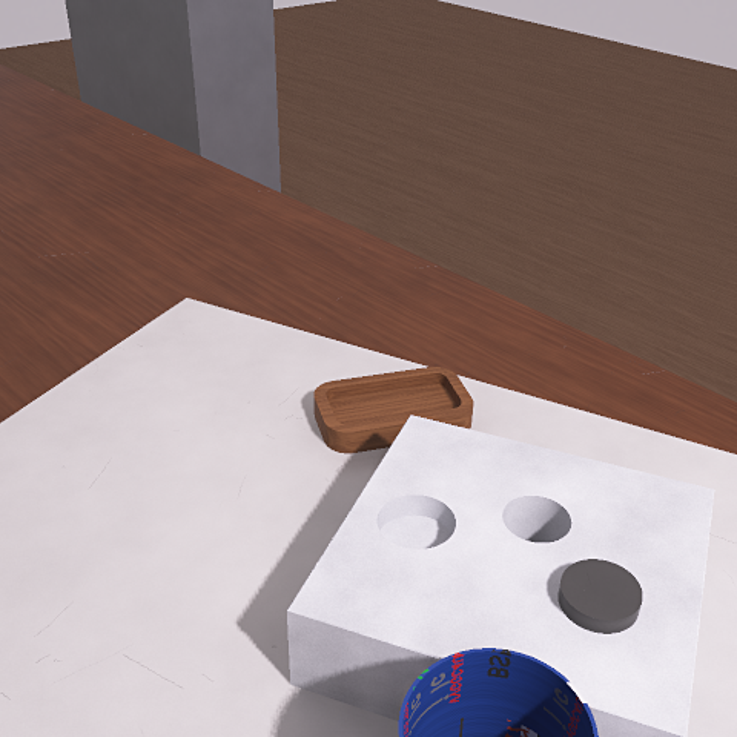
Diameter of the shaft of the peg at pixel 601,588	3.3 centimeters
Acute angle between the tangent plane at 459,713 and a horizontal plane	87 degrees
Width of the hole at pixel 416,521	3.5 centimeters
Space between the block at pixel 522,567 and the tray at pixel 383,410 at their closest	3.2 centimeters
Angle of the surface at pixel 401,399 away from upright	90 degrees
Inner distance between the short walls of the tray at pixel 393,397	7.6 centimeters
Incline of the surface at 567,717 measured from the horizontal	87 degrees
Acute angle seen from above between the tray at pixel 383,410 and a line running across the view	16 degrees
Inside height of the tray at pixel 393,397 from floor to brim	0.8 centimeters
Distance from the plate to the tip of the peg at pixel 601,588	0.8 centimeters
